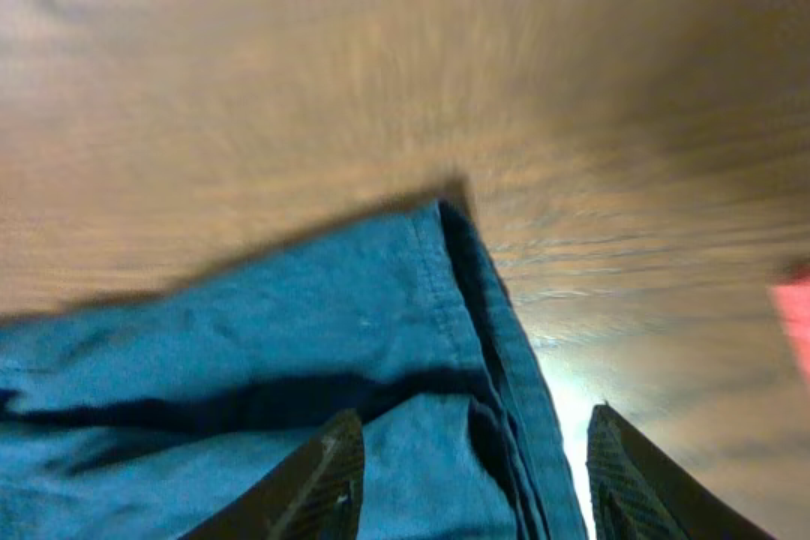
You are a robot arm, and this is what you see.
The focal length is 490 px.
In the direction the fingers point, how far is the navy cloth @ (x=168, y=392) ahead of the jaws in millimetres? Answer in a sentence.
The fingertips would draw level with the navy cloth @ (x=168, y=392) after a forward move of 118 millimetres.
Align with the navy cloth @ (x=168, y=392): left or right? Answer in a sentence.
Relative to the gripper, the navy cloth @ (x=168, y=392) is on the left.
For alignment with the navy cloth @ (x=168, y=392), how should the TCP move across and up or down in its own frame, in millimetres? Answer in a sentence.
Aligning the claw with the navy cloth @ (x=168, y=392) in gripper coordinates takes 151 millimetres to the left and 84 millimetres down.
